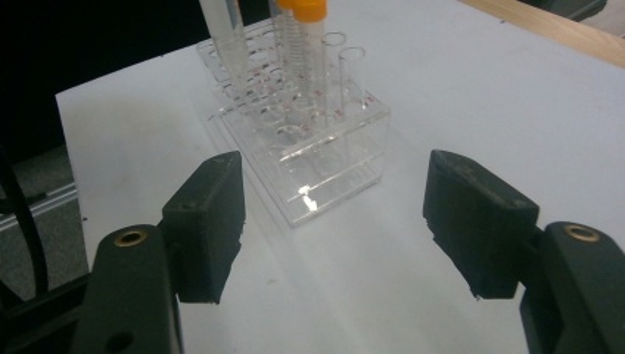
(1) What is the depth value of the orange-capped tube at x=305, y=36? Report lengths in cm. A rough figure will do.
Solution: Around 20cm.
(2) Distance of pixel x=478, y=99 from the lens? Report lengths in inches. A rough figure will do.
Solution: Pixel x=478, y=99 sits about 12in away.
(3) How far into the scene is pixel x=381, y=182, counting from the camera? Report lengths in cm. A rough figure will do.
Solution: I'd estimate 25cm.
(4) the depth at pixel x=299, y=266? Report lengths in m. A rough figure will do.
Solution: Roughly 0.21m from the viewpoint.
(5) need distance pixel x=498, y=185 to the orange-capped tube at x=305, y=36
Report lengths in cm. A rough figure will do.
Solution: I'd say 16cm.
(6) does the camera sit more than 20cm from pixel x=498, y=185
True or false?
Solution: False.
